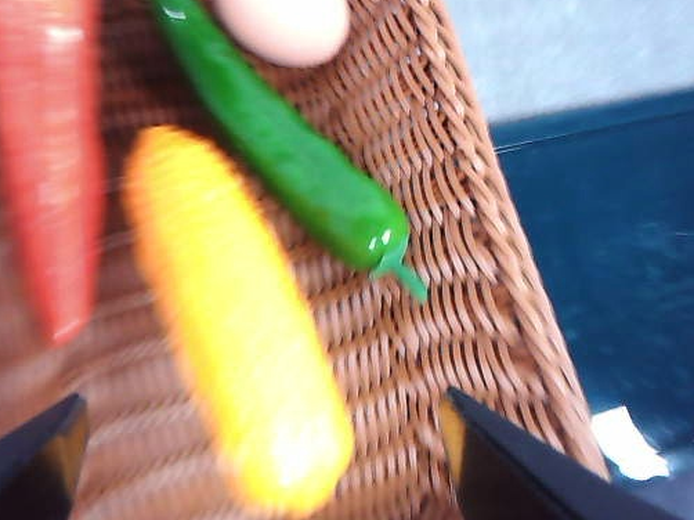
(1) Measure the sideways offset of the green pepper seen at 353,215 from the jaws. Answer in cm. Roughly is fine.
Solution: right: 3
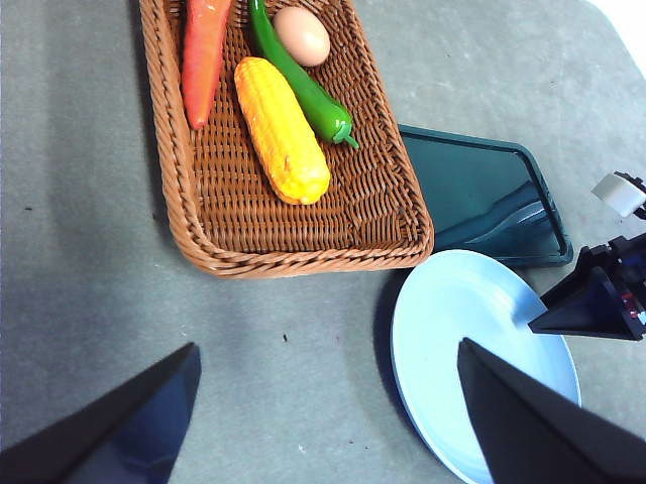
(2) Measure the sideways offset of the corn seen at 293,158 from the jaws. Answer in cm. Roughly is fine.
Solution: left: 3
